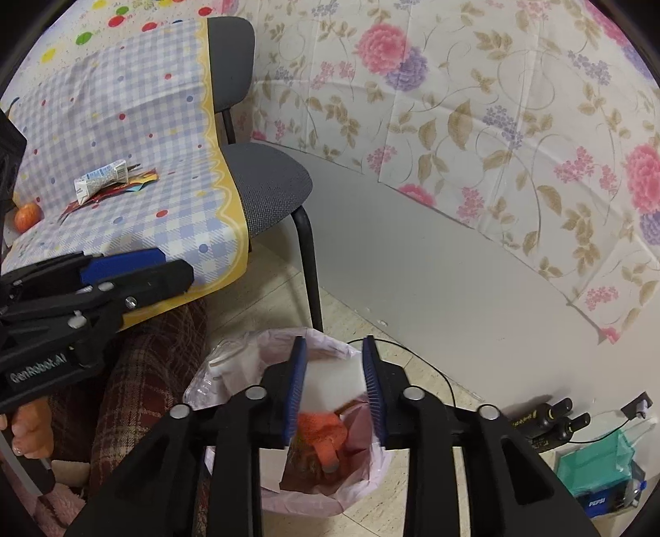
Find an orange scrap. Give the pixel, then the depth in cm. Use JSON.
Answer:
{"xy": [324, 434], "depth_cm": 33.4}

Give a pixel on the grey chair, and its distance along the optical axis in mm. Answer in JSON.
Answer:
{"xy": [268, 182], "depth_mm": 298}

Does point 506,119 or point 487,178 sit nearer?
point 506,119

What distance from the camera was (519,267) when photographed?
35.8cm

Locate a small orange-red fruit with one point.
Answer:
(28,216)

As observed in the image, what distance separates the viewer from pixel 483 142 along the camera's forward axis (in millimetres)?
300

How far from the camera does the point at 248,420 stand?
0.064 meters

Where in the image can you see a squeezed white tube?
(105, 181)

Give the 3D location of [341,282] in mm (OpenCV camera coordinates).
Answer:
(25, 3, 726)

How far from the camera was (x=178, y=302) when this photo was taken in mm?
241

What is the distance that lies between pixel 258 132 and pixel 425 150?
49.9 centimetres

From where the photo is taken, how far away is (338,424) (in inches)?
14.28

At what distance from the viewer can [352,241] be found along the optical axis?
0.615 m

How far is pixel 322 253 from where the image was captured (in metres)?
0.721

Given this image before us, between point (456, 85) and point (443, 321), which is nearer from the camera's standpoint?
point (456, 85)

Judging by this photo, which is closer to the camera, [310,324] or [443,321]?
[443,321]

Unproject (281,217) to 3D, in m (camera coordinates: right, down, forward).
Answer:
(-0.059, -0.074, 0.284)

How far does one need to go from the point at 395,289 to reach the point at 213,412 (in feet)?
1.833

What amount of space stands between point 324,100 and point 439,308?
1.709 feet

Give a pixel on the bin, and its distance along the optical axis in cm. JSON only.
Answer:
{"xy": [368, 476], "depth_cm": 24.0}

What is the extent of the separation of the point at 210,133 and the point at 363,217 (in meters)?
0.401

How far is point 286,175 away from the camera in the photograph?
0.317 m
